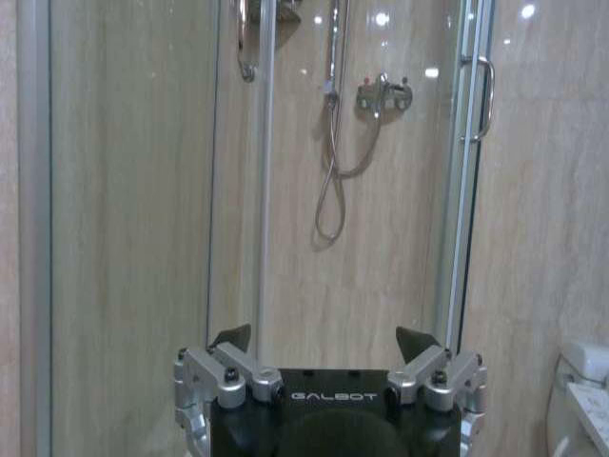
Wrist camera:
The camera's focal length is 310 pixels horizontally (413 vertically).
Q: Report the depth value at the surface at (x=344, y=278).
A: 1254 millimeters
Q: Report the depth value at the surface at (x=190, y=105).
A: 913 millimeters
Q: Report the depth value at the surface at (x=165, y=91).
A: 839 millimeters
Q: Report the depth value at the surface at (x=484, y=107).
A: 773 millimeters
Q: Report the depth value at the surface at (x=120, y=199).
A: 745 millimeters
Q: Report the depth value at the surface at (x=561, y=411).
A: 950 millimeters
